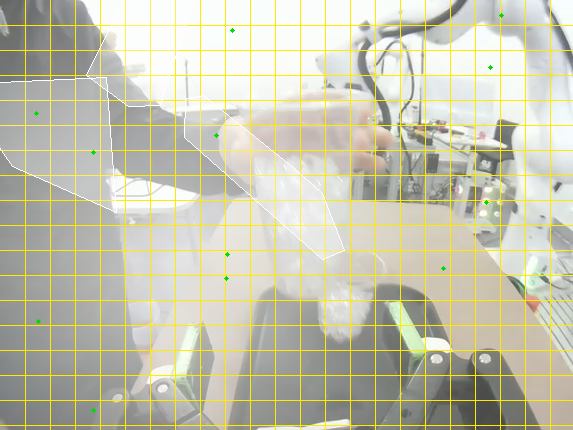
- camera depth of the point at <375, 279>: 0.4 meters
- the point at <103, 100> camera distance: 0.4 meters
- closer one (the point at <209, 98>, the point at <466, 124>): The point at <466, 124>
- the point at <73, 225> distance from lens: 0.4 meters
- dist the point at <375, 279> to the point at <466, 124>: 2.2 meters
